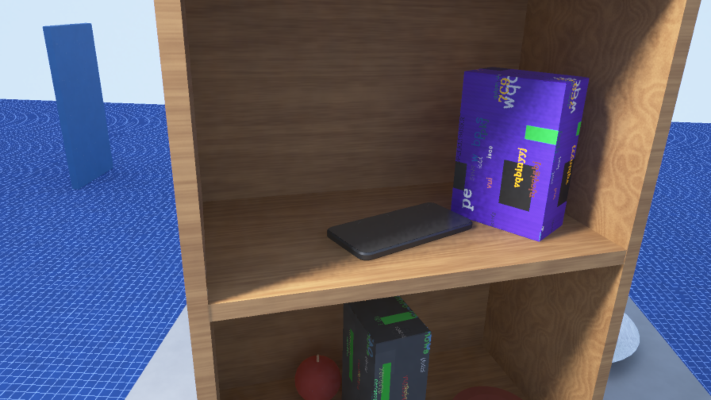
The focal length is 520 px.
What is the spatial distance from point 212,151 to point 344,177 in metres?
0.161

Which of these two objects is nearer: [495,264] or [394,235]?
[495,264]

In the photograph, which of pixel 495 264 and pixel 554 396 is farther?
pixel 554 396

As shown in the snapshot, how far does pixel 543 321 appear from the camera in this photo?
2.134 ft

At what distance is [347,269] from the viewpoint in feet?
1.513

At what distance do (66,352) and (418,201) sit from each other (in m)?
1.609

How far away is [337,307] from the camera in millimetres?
709

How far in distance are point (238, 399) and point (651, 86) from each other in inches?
23.63

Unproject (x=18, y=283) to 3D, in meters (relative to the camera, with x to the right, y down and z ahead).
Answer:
(-1.385, 0.344, 2.137)

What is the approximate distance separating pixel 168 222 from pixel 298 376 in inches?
89.24

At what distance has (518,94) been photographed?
0.497 meters

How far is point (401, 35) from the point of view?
0.600 meters

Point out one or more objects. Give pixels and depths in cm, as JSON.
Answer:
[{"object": "box", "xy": [516, 148], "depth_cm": 51.3}, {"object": "phone", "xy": [397, 230], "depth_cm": 52.1}]

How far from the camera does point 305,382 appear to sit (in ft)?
2.166

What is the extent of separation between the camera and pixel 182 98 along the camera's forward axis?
344 mm

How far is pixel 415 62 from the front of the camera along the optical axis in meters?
0.617

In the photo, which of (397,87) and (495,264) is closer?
(495,264)

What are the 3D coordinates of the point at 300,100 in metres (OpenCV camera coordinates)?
(-0.063, -0.114, 0.594)
